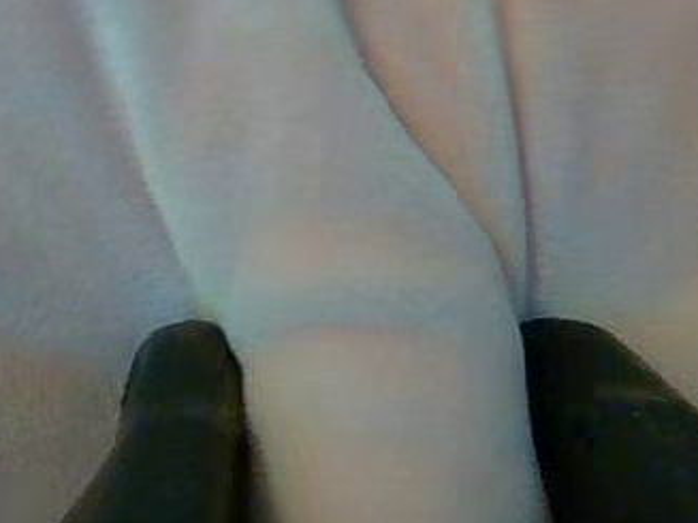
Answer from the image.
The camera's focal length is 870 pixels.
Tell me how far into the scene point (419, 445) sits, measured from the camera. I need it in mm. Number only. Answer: 70
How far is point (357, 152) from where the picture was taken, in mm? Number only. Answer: 82
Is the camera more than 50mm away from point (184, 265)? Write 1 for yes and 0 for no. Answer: 1
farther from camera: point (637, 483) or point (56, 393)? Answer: point (56, 393)
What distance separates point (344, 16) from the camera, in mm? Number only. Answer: 86
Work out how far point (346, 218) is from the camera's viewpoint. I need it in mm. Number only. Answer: 79
